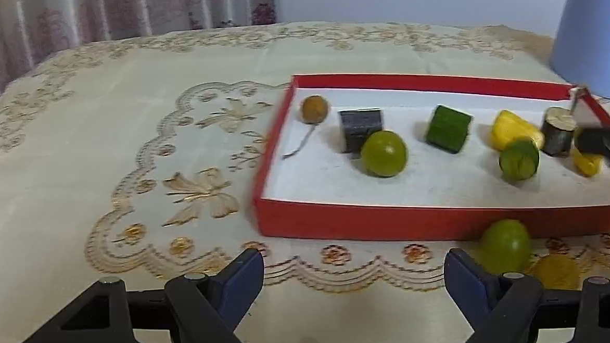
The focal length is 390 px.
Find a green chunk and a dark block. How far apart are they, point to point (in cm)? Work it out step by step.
Green chunk: pixel (448, 128), depth ≈ 31.8 cm
Dark block: pixel (359, 127), depth ≈ 30.3 cm
Gap across the image ≈ 7.4 cm
Depth gap = 31.8 - 30.3 = 1.5 cm
Distance = sqrt(gap across the image^2 + depth gap^2) = sqrt(7.4^2 + 1.5^2) = 7.6 cm
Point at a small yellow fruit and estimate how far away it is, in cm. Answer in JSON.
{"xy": [557, 271], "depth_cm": 20.2}
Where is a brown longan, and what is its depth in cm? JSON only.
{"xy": [315, 109], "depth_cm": 35.4}
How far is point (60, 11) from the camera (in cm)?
63.6
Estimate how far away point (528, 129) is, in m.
0.322
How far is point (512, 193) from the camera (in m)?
0.291
